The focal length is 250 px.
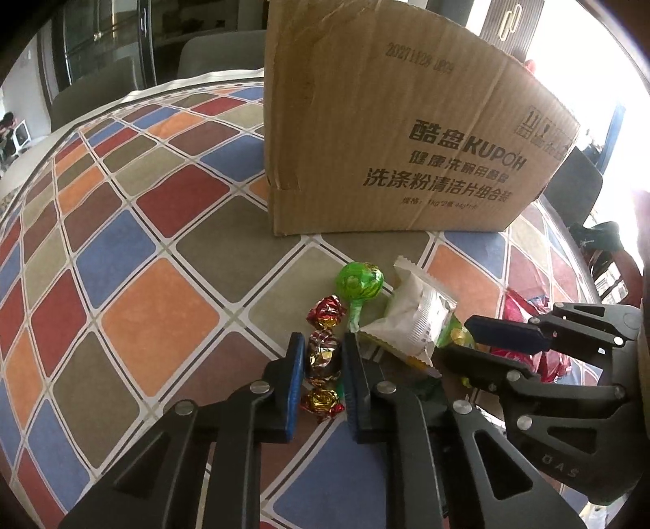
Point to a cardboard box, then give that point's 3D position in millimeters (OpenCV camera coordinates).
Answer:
(389, 134), at (32, -68, 103)

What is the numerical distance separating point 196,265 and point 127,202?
113 mm

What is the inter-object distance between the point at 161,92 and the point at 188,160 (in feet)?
1.207

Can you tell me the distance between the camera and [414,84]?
7.8 cm

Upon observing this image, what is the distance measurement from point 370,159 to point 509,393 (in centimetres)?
13.0

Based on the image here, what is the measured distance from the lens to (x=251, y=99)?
300 millimetres

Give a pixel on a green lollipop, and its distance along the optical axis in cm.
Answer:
(360, 280), 13.2 cm

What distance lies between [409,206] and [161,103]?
45.9 centimetres

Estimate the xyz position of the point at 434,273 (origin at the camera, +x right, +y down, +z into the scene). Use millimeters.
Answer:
(82, -3, 170)

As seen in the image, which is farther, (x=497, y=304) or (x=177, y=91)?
(x=177, y=91)

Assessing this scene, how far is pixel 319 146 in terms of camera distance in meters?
0.105

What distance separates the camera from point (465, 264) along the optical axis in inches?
7.07

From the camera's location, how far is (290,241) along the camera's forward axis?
0.545ft

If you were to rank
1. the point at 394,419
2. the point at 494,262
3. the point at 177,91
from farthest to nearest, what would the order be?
the point at 177,91 → the point at 494,262 → the point at 394,419

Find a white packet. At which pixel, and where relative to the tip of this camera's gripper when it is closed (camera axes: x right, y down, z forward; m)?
(414, 321), offset (0.046, -0.013, -0.012)

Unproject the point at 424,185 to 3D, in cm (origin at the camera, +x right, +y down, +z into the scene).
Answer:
(6.4, -5.6, 13.8)

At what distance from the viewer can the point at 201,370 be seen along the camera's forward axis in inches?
4.57

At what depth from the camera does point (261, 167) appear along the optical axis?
0.205 m

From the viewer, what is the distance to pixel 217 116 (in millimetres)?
260

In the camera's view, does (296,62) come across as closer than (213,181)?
Yes
